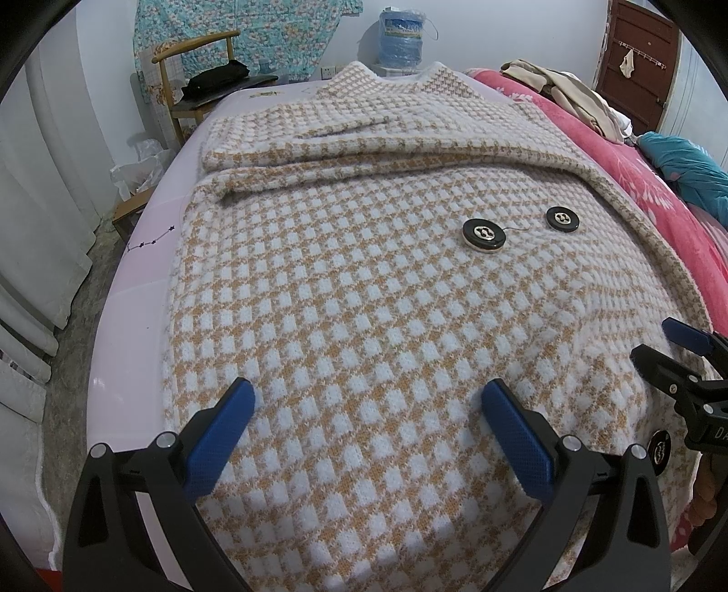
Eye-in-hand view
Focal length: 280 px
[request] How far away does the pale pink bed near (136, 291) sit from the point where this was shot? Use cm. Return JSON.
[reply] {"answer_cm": 15.1}
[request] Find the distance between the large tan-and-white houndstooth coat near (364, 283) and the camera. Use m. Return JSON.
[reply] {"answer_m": 0.138}
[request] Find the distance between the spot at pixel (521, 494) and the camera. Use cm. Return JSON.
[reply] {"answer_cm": 7.9}
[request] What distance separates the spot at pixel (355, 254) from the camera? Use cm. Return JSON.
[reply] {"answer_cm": 15.0}
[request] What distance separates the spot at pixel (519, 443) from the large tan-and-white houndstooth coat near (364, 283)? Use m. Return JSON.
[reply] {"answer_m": 0.100}
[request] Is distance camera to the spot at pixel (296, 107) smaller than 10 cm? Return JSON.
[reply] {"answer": false}
